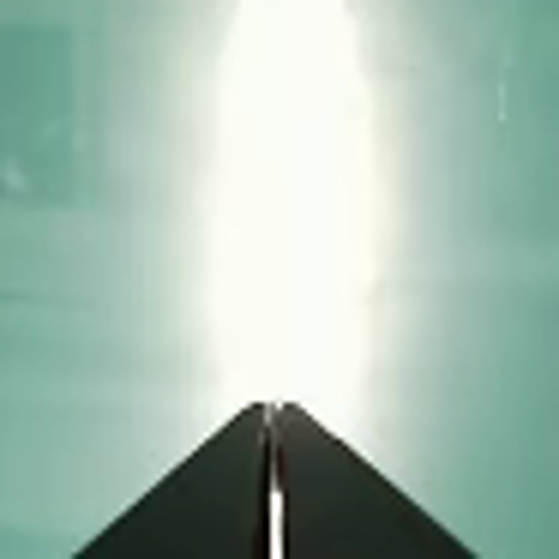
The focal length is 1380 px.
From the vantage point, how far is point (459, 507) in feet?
1.116

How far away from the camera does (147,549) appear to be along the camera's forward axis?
12.4 cm

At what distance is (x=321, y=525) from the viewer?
130 millimetres

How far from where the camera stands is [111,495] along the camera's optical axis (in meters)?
0.372

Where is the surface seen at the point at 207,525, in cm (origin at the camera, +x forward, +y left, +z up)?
(13.0, 0.7, -2.3)

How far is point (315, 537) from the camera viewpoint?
0.129m

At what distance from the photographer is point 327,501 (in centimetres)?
13.6

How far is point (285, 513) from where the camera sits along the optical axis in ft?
0.467

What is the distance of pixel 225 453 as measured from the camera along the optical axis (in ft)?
0.490

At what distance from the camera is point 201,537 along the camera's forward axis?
5.01 inches
